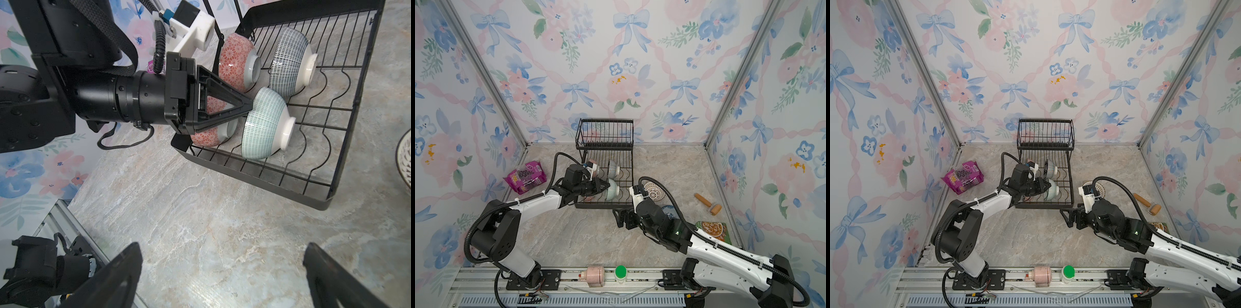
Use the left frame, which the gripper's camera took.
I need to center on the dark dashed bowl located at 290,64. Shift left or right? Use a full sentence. The side of the gripper that the dark dashed bowl located at 290,64 is on is the right.
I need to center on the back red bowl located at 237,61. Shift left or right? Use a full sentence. The side of the gripper that the back red bowl located at 237,61 is on is the right.
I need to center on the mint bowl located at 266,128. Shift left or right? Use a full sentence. The side of the gripper that the mint bowl located at 266,128 is on is the right.
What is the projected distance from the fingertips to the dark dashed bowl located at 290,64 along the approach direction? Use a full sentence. The axial distance from the jaws to the dark dashed bowl located at 290,64 is 25.1 centimeters.
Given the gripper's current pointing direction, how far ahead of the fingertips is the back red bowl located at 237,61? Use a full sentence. The fingertips would come level with the back red bowl located at 237,61 after a forward move of 30.8 centimeters.
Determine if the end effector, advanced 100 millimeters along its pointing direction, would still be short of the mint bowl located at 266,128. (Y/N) Y.
